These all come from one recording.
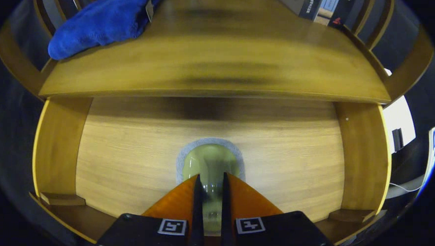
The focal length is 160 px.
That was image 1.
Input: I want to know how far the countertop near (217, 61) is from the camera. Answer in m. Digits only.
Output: 0.139
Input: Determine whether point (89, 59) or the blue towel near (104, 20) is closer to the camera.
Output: blue towel near (104, 20)
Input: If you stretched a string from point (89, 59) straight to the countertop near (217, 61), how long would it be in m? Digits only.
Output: 0.171
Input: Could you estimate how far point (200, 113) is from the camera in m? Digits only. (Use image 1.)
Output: 0.251
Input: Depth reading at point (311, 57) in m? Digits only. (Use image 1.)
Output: 0.148
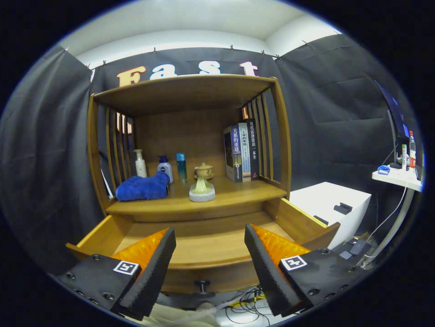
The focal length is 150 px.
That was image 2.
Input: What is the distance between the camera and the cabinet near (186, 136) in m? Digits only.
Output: 0.669
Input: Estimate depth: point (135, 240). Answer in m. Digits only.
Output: 0.336
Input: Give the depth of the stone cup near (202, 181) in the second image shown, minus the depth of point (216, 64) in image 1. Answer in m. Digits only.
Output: 0.274
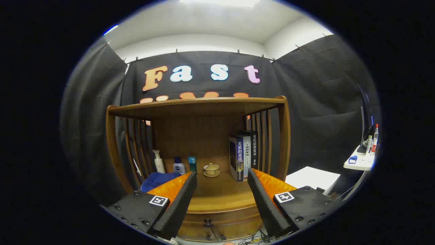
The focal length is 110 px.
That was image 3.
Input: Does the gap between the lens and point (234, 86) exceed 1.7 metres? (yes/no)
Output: no
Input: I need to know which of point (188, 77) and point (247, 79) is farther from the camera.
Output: point (247, 79)
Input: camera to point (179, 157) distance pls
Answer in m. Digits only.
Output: 0.570
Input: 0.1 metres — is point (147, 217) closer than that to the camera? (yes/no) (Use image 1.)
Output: yes
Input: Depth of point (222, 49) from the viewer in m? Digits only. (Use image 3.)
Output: 1.139
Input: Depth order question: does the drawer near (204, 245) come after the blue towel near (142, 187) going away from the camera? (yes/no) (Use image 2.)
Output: no
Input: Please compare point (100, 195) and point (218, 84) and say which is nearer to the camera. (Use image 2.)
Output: point (100, 195)
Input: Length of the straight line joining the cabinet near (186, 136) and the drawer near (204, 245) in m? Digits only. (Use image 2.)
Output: 0.527
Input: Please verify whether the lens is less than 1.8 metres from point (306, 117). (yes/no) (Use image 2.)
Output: yes
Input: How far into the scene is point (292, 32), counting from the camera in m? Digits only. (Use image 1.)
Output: 0.170
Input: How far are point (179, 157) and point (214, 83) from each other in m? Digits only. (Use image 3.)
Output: 0.846
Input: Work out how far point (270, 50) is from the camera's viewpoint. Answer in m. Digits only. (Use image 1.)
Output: 0.149
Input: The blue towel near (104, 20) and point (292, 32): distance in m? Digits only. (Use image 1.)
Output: 0.239
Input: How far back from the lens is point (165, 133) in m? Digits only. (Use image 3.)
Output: 0.558
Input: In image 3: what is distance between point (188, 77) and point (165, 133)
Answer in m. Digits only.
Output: 0.734
